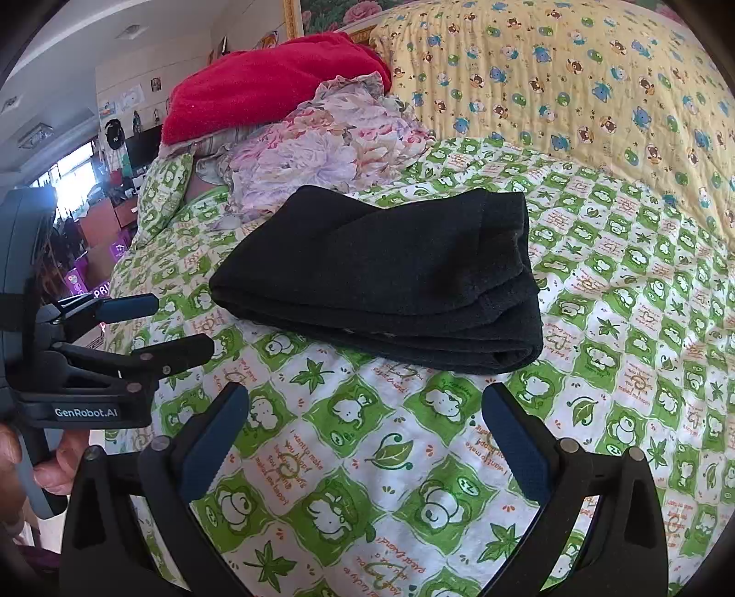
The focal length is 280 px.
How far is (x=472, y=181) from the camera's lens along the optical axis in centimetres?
39.6

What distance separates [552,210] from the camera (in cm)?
30.4

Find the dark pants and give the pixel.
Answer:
(381, 276)

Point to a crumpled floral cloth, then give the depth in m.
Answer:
(331, 152), 0.455 m

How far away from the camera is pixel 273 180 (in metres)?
0.42

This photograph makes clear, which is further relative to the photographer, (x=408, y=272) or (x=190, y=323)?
(x=190, y=323)

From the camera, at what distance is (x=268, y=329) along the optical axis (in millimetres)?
227

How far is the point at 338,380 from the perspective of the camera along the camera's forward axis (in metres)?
0.18

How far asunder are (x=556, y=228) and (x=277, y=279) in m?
0.32

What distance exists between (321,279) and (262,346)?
7.7cm

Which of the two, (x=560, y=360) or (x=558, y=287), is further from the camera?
(x=558, y=287)

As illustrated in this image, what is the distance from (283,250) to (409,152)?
0.39 meters

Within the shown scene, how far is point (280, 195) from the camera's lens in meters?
0.42

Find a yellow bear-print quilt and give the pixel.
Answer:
[574,78]

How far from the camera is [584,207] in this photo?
28.7cm

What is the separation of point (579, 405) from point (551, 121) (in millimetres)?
474

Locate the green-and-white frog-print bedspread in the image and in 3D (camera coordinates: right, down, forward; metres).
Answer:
(368, 459), at (0.002, 0.086, 0.138)

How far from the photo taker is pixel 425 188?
1.311 ft

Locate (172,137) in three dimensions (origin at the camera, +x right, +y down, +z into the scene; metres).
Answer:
(-0.350, -0.301, 0.358)

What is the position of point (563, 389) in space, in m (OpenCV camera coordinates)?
(0.135, 0.059, 0.150)

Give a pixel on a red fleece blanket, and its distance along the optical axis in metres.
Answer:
[276,87], 0.414 metres

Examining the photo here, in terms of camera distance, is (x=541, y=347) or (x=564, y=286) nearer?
(x=541, y=347)
